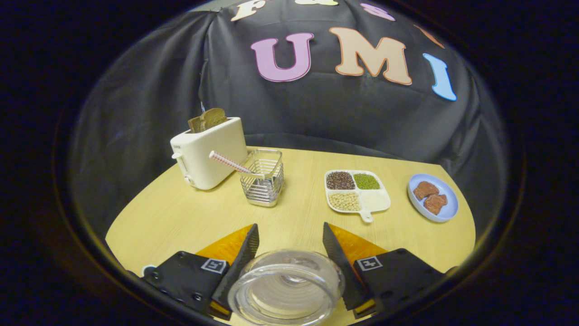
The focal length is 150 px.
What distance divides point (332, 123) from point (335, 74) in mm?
252

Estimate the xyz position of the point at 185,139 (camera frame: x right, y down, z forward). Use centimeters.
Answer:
(-25.4, -8.0, 27.4)

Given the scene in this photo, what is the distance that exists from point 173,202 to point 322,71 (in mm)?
734

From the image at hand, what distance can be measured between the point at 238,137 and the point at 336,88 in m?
0.435

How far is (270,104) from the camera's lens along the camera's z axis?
632 millimetres

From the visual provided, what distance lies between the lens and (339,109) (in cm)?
54.7

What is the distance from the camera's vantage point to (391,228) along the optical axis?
223mm

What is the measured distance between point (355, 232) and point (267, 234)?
0.161 m

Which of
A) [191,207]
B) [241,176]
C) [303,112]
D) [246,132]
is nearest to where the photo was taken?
[241,176]

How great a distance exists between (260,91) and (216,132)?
1.398ft

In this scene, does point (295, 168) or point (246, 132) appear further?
point (246, 132)

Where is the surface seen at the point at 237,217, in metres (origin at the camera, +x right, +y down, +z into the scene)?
(-0.115, 0.116, 0.277)

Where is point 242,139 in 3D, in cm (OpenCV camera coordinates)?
(-16.2, -10.8, 44.3)

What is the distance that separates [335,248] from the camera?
94 mm

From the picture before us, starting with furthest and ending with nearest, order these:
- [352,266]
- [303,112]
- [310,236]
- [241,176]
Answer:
[303,112] → [241,176] → [310,236] → [352,266]

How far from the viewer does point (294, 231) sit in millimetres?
247

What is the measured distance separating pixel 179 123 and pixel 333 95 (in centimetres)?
78.1

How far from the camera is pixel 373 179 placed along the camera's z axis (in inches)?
13.69

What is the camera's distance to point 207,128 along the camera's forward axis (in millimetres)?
340

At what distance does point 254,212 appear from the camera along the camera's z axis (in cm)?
29.0

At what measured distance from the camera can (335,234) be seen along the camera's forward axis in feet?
0.376

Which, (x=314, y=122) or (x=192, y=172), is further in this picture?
(x=314, y=122)

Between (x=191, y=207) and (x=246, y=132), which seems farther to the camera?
(x=246, y=132)
